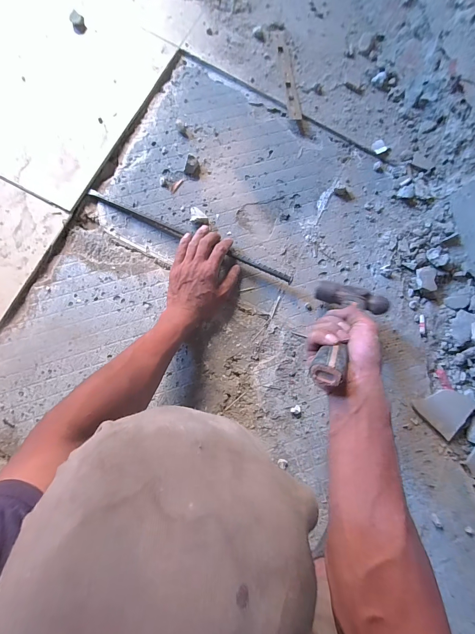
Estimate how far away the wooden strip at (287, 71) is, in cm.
59.8
